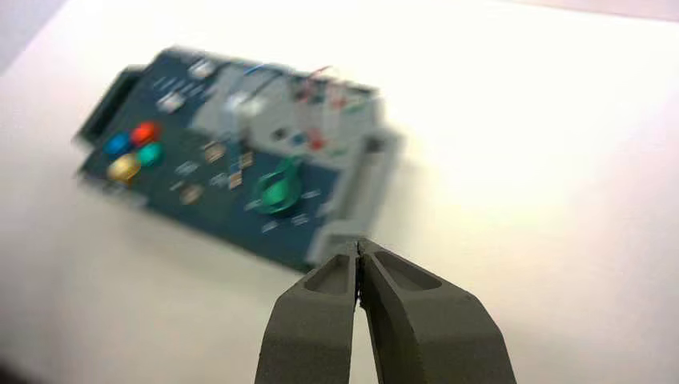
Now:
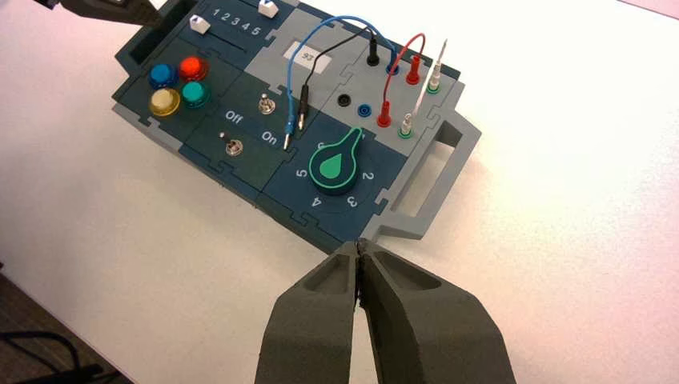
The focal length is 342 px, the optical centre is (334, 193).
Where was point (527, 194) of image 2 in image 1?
[460, 181]
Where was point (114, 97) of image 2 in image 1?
[78, 173]
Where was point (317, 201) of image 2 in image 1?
[272, 224]
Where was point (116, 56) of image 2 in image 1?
[79, 135]
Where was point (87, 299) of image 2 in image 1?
[81, 364]
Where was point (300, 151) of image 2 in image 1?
[249, 185]
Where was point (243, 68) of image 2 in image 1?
[189, 124]
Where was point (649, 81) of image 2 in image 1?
[540, 65]
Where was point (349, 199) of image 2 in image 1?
[298, 217]
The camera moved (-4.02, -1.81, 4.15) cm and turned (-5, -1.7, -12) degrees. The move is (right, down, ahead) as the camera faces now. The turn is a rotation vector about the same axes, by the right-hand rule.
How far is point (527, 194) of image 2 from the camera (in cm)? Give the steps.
Same point in image 1: (460, 181)
Lens distortion: small
With the camera's turn undone = (460, 181) rotated by (5, 1.7, 12) degrees = (475, 179)
Shift in x = 475 - 527 = -52 px
Pixels from centre = 475 - 334 = 141 px
Depth = (focal length * move right - pixels from centre * move ahead) / shift = (342 * (-4.02) - 141 * 4.15) / (-52) = (-1374.84 - 585.15) / (-52) = -1959.99 / (-52) = 37.7 cm
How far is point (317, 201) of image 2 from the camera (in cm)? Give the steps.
Same point in image 1: (272, 224)
Lens distortion: small
With the camera's turn undone = (272, 224) rotated by (5, 1.7, 12) degrees = (281, 182)
Shift in x = 281 - 317 = -36 px
Pixels from centre = 281 - 334 = -53 px
Depth = (focal length * move right - pixels from centre * move ahead) / shift = (342 * (-4.02) - (-53) * 4.15) / (-36) = (-1374.84 - (-219.95)) / (-36) = -1154.89 / (-36) = 32.1 cm
